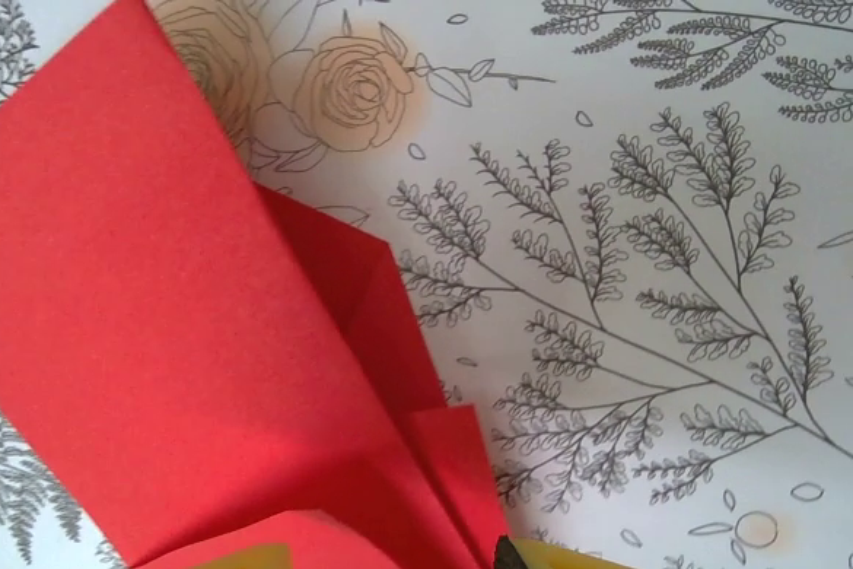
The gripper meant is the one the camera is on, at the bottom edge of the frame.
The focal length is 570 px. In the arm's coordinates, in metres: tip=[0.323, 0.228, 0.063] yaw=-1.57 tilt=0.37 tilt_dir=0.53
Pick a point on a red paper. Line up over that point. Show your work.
Red paper: pixel (139, 337)
Going straight down, the gripper lands at: (423, 496)
Gap right in the picture ≈ -0.063 m
Gap up in the picture ≈ 0.035 m
Picture right, in the arm's axes = (cos(yaw), sin(yaw)) = (cos(-1.57), sin(-1.57)) = (0.001, -1.000)
Picture up, in the arm's axes = (-sin(yaw), cos(yaw)) = (1.000, 0.001)
Move = gap right * picture right + gap up * picture up = -0.063 * (0.001, -1.000) + 0.035 * (1.000, 0.001) = (0.035, 0.063) m
Target = tip + move = (0.323, 0.228) + (0.035, 0.063) = (0.358, 0.291) m
Length of the move = sqrt(0.035^2 + 0.063^2) = 0.072 m
Lined up before moving (within 0.02 m)? 0.072 >= 0.02, so no
